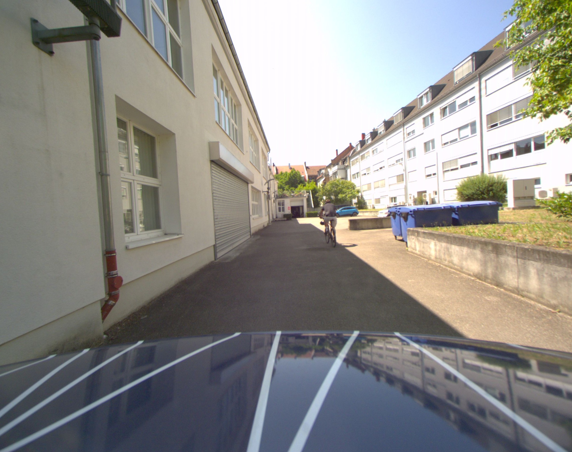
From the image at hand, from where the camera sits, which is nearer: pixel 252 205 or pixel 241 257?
pixel 241 257

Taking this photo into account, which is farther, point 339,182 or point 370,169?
point 339,182

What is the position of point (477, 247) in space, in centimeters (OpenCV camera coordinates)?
(341, 39, 425)

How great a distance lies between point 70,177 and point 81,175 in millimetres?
146

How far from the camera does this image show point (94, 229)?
279cm

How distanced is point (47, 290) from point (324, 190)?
159 ft

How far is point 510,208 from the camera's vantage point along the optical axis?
43.5 ft

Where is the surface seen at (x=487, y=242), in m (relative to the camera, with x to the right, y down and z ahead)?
(3.77, 0.31, 4.46)

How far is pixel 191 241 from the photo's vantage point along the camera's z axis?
5.70 meters

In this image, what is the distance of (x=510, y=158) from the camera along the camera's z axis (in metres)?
19.2

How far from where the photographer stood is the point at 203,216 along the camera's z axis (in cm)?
644

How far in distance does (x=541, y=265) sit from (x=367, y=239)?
24.1 ft

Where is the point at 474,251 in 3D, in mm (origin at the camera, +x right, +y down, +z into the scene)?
(3429, 462, 4352)

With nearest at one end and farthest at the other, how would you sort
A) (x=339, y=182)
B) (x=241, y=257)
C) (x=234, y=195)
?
1. (x=241, y=257)
2. (x=234, y=195)
3. (x=339, y=182)

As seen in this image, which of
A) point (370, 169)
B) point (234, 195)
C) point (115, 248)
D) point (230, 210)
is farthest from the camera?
point (370, 169)

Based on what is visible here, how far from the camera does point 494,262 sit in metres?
3.93

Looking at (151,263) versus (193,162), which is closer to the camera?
(151,263)

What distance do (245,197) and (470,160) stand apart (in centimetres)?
2311

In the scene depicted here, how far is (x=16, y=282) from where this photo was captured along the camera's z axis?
6.41 feet

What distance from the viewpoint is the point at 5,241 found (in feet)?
6.17

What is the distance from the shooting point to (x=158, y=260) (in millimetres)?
4241

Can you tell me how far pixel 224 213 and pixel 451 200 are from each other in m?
26.4

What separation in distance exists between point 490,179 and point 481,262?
1727cm
